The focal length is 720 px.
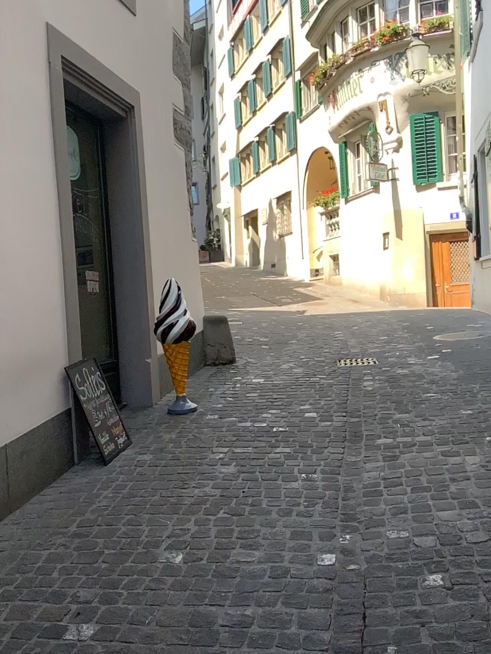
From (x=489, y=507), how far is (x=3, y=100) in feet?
9.80

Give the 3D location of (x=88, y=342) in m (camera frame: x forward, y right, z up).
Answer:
(4.57, -0.99, -0.10)

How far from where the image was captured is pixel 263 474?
373 cm

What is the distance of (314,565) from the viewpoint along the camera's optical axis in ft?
8.94

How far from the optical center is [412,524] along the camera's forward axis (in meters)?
2.99

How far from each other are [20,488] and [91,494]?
13.5 inches

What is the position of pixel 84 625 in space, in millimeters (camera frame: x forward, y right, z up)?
(2437, -537, -1002)

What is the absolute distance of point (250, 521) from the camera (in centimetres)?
315

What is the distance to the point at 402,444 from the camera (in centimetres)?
402

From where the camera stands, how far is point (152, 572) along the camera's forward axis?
9.06 ft

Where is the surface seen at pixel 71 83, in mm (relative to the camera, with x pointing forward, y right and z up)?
(4560, -1097, 1537)

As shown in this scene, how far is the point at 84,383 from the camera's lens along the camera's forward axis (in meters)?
4.25

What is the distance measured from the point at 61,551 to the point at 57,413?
112cm

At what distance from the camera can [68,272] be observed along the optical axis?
4211 mm

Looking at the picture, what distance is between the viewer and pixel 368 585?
255 centimetres

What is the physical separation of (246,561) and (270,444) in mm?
1470
